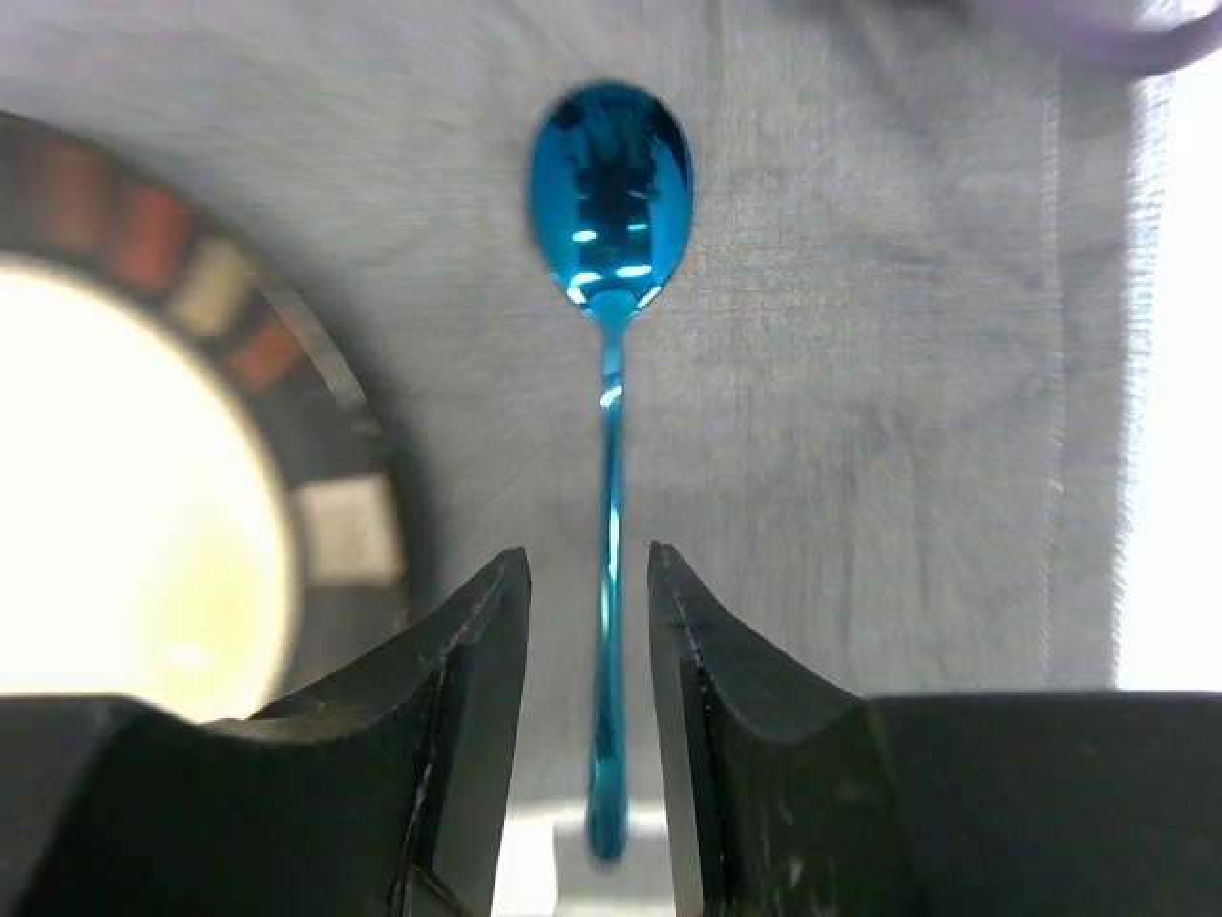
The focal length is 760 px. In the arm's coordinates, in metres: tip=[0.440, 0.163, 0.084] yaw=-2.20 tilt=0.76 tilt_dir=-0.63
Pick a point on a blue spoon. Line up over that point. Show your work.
Blue spoon: at (611, 383)
Where the gripper would land: (596, 515)
Error right in the picture ≈ 0.005 m
Error up in the picture ≈ 0.034 m
Picture right, in the arm's axes = (cos(yaw), sin(yaw)) = (cos(-2.20), sin(-2.20)) = (-0.589, -0.808)
Picture up, in the arm's axes = (-sin(yaw), cos(yaw)) = (0.808, -0.589)
Move = error right × picture right + error up × picture up = 0.005 × (-0.589, -0.808) + 0.034 × (0.808, -0.589) = (0.025, -0.024) m
Goal = tip + move = (0.440, 0.163) + (0.025, -0.024) = (0.465, 0.139) m
Distance to move = √(0.025² + (-0.024)²) = 0.035 m
Lined up to begin with (within 0.02 m)? 0.035 ≥ 0.02, so no
